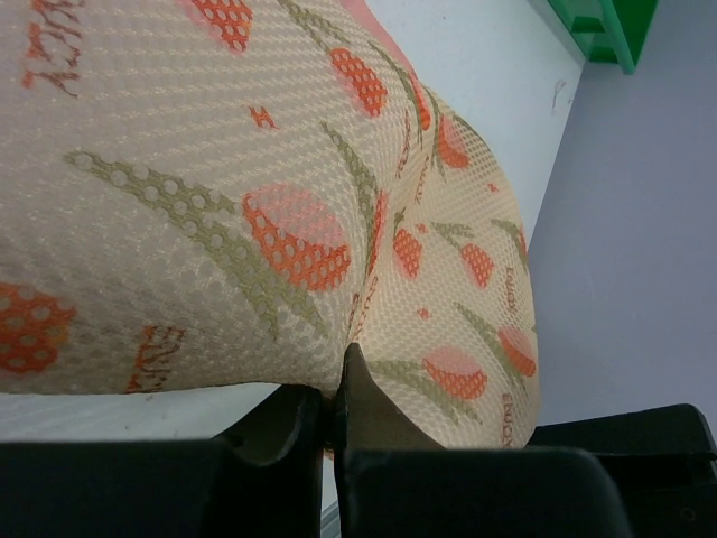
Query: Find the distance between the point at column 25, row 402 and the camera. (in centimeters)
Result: 16.0
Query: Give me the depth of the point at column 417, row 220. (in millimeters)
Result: 188
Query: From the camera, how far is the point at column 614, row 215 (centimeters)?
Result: 66.4
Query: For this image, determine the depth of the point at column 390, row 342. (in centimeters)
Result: 16.0
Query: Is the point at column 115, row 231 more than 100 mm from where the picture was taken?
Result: no
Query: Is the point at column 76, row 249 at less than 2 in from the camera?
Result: no
